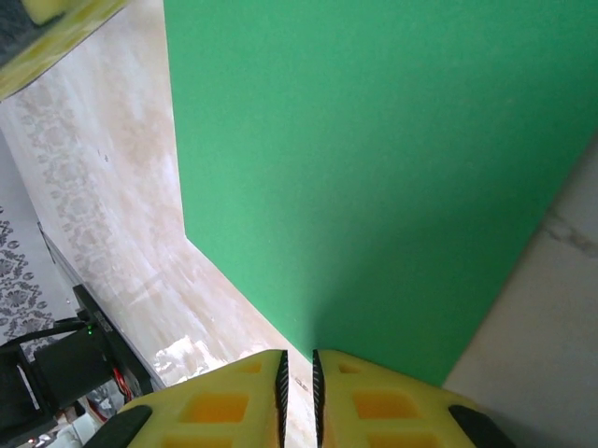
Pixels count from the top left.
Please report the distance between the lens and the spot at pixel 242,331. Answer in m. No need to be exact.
0.13 meters

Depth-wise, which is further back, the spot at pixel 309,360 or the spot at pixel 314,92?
The spot at pixel 309,360

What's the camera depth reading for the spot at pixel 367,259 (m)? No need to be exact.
0.07 meters

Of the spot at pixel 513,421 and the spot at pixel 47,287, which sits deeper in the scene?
The spot at pixel 47,287

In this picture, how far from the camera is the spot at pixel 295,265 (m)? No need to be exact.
0.09 meters

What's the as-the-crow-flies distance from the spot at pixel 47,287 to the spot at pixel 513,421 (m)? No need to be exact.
0.73 meters

